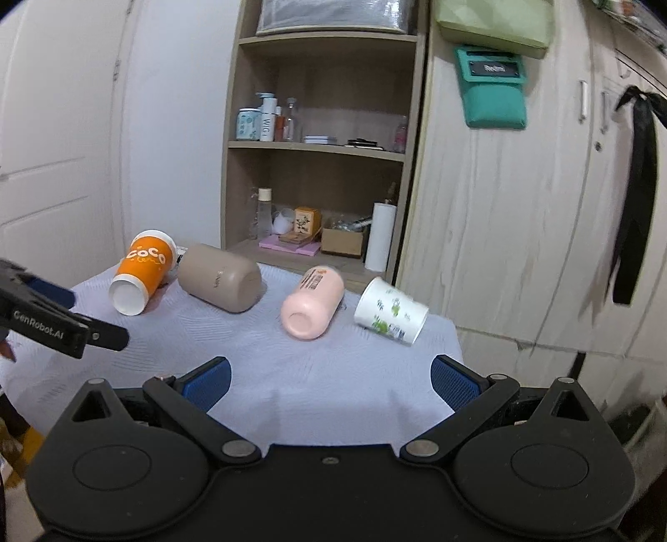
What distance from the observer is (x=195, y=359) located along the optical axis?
0.315m

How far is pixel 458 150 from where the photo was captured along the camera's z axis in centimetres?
54.9

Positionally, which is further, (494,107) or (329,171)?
(329,171)

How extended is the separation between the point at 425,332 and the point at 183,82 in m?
1.371

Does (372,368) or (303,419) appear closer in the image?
(303,419)

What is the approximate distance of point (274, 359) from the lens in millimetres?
335

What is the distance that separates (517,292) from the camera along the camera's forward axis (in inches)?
24.55

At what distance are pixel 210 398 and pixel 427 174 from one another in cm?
60.8

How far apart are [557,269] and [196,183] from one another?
1334 mm

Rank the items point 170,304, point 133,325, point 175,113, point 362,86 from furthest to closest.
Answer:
point 175,113 → point 362,86 → point 170,304 → point 133,325

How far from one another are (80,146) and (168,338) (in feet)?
4.293

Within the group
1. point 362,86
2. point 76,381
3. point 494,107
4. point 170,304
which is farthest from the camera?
point 362,86

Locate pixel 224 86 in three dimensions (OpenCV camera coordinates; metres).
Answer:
(-0.423, -0.820, 1.003)

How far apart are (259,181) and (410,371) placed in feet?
2.711

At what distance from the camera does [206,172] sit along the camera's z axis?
117.2 centimetres

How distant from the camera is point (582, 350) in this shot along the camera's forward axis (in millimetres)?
622

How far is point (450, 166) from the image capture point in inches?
22.33

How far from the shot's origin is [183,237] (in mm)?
1333

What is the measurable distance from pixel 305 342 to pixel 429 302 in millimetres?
417

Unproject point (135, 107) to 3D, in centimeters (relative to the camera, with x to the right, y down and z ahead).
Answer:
(-94.7, -89.1, 110.3)

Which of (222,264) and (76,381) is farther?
(222,264)

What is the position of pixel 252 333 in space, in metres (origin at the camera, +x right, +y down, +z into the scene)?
(-0.094, 0.054, 0.373)

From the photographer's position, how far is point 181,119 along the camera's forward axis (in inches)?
43.24
